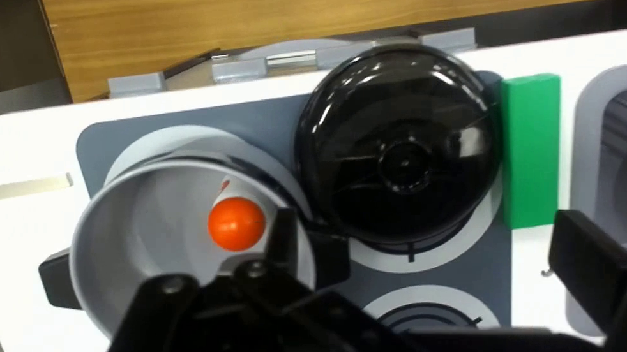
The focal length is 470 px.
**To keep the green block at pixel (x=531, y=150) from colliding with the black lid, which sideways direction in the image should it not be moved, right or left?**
left

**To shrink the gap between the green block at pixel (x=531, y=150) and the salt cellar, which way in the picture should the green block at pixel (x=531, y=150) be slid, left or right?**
left

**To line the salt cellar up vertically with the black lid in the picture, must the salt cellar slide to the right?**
yes

